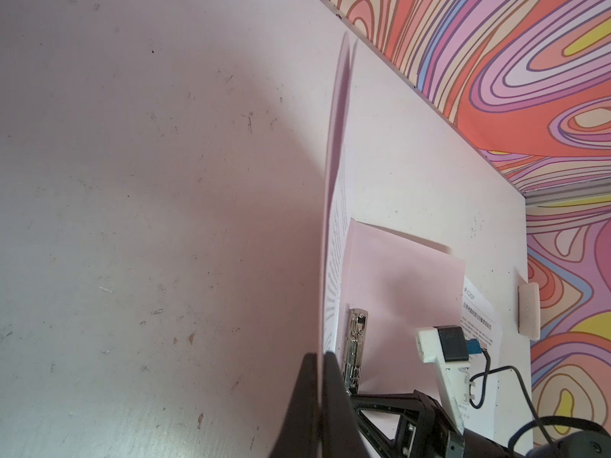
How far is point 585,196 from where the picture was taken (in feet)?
2.154

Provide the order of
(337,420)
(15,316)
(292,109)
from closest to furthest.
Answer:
(337,420)
(15,316)
(292,109)

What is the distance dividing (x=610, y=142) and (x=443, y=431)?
0.691 metres

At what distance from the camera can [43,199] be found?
7.11 inches

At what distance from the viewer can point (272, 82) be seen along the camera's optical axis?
288 mm

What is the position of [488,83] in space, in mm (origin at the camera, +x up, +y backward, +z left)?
(249, -452, -334)

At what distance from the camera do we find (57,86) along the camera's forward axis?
189mm

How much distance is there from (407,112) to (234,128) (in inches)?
12.28

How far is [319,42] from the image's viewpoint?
333 mm

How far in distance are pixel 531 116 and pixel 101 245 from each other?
2.361 feet

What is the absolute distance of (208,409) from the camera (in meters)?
0.224

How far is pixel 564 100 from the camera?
1.485 feet

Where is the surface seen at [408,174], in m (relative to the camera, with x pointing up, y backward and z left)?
(0.084, -0.414, -0.170)

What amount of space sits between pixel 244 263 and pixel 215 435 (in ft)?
0.453

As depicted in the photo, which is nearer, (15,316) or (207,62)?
(15,316)

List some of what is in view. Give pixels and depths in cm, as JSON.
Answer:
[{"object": "metal clip", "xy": [356, 348], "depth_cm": 31.5}]

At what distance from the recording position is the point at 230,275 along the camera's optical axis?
0.799ft

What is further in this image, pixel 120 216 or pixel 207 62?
pixel 207 62
